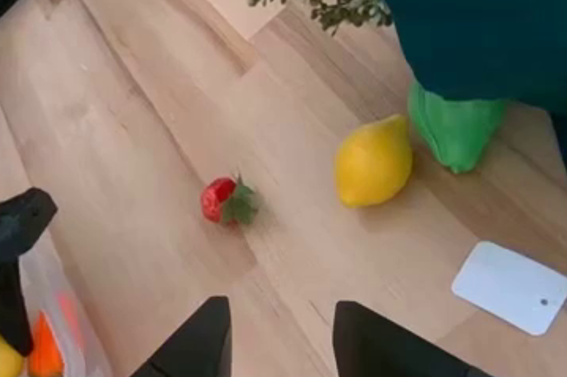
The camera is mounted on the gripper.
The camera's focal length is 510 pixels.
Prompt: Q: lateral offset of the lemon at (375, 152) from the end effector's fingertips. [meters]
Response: Right: 0.074 meters

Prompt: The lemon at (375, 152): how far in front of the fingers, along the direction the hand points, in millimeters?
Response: Around 190 millimeters

